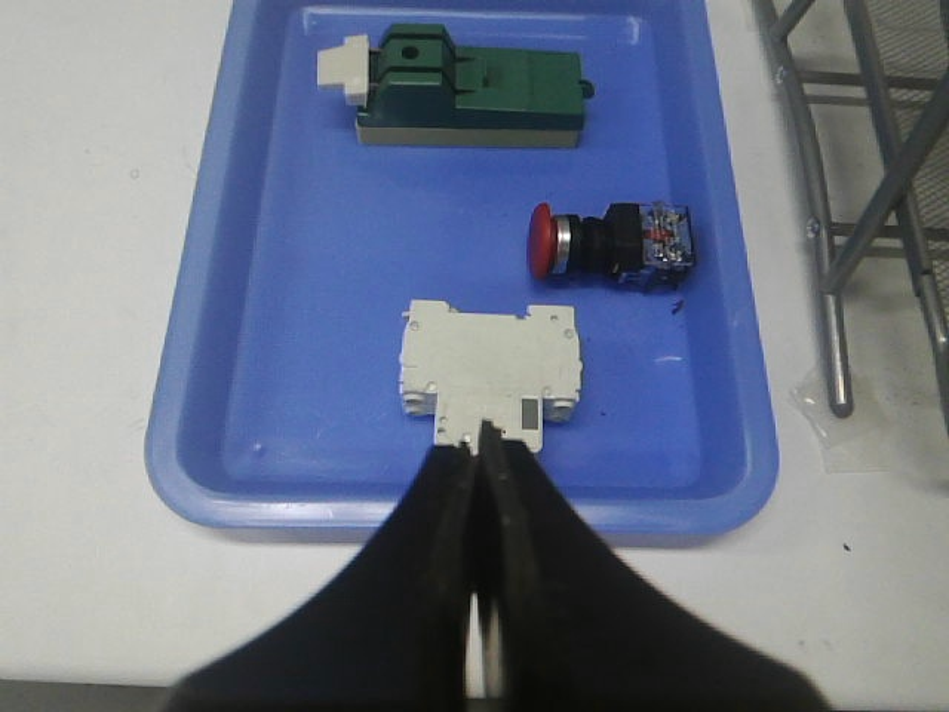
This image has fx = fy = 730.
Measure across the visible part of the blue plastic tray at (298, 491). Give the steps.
True size ≈ 26.2 cm
Edges: (178, 273), (748, 273)
Apparent size = 748 − 178 = 570 px
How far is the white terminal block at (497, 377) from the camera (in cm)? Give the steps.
True size ≈ 7.7 cm
Edges: (400, 373), (582, 381)
Apparent size = √((582 − 400)² + (381 − 373)²) = 182 px
Distance from the camera = focal length × true size ÷ apparent size = 730 × 7.7 ÷ 182 = 30.9 cm
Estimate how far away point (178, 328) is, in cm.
32.2
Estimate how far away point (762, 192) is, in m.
0.398
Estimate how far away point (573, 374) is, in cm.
30.9
